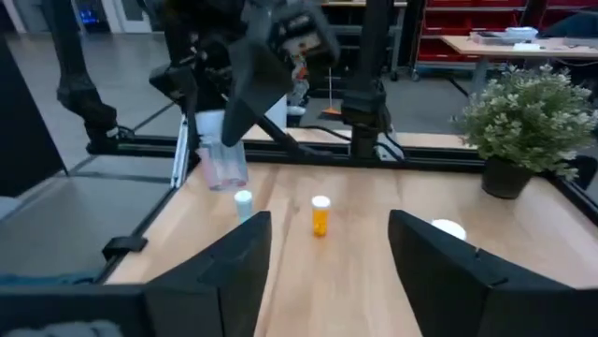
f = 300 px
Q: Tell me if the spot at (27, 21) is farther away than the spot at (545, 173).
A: yes
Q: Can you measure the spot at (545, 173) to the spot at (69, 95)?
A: 97.7cm
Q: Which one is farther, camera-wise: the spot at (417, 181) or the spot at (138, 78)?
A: the spot at (138, 78)
